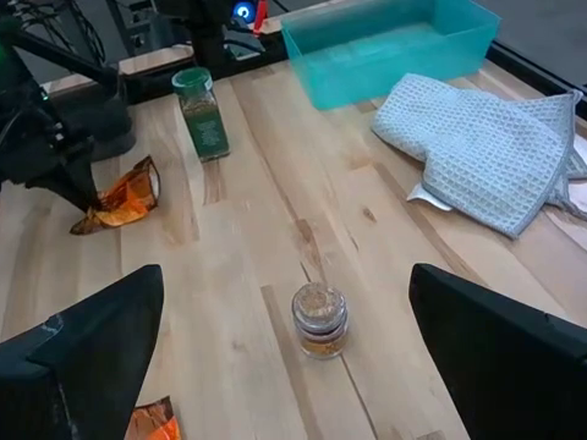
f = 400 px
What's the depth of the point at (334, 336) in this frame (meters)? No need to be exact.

0.30 meters

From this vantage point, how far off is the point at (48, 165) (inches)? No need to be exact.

15 inches

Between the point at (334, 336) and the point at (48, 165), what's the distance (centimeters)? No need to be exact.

32 centimeters

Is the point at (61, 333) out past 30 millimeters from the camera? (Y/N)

Y

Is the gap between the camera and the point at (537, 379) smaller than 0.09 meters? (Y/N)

Y

